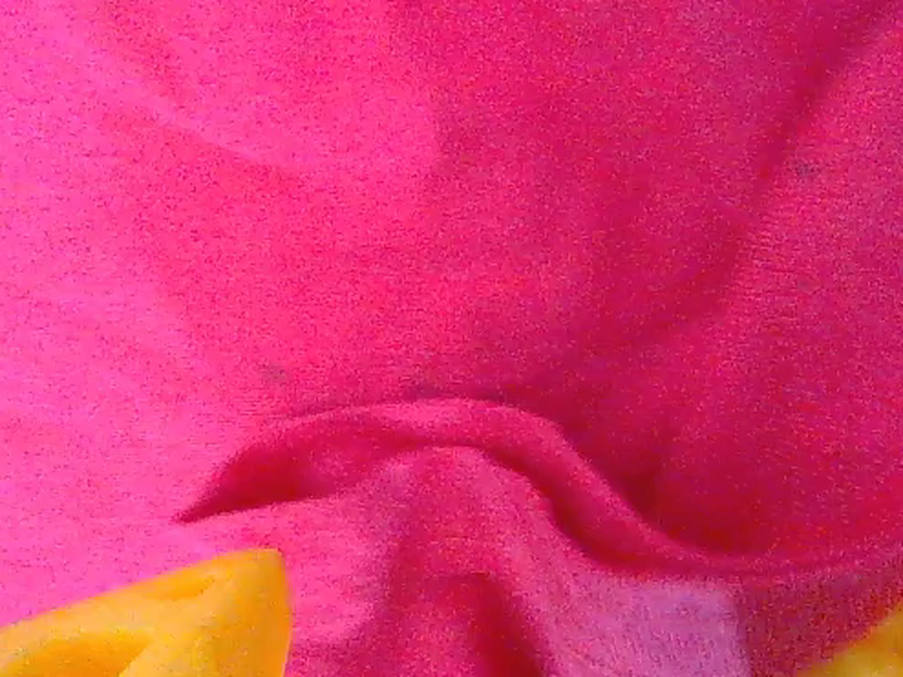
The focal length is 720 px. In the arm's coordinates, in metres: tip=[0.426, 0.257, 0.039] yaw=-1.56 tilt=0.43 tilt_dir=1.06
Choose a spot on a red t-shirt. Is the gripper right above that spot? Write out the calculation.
Red t-shirt: at (571, 257)
Going straight down, the gripper lands at: (517, 569)
Error right in the image: about 0.003 m
Error up in the image: about 0.041 m
Image right, in the arm's axes = (cos(yaw), sin(yaw)) = (cos(-1.56), sin(-1.56)) = (0.011, -1.000)
Image up, in the arm's axes = (-sin(yaw), cos(yaw)) = (1.000, 0.011)
Move = error right * image right + error up * image up = 0.003 * (0.011, -1.000) + 0.041 * (1.000, 0.011) = (0.041, -0.003) m
New position = tip + move = (0.426, 0.257) + (0.041, -0.003) = (0.467, 0.254) m
Length of the move = sqrt(0.041^2 + (-0.003)^2) = 0.041 m
Lined up (within 0.02 m)? 0.041 >= 0.02, so no
